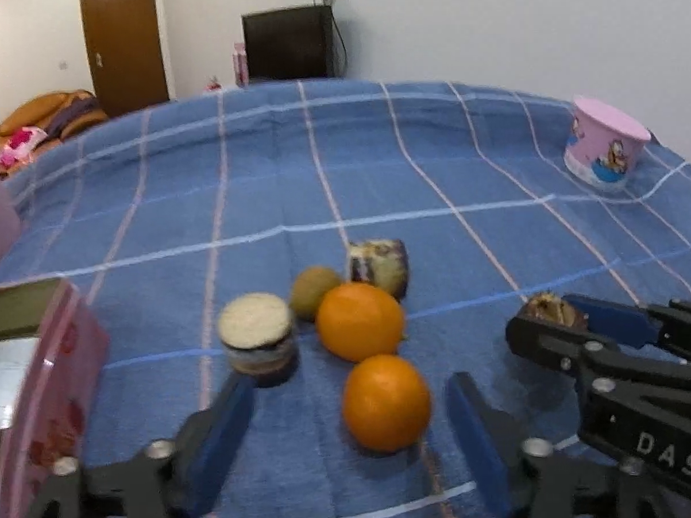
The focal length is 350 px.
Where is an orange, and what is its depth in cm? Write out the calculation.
Location: (386, 394)
Edges: (342, 404), (431, 404)
Span in the image = 431 - 342 = 89 px
Real span ≈ 3.3 cm
Distance from the camera = focal length * real span / span in the image = 350 * 3.3 / 89 = 13.0 cm
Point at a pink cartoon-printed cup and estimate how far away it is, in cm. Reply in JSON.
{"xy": [606, 140], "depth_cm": 27.2}
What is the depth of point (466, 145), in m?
0.348
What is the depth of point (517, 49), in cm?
82.4
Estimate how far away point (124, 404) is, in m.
0.140
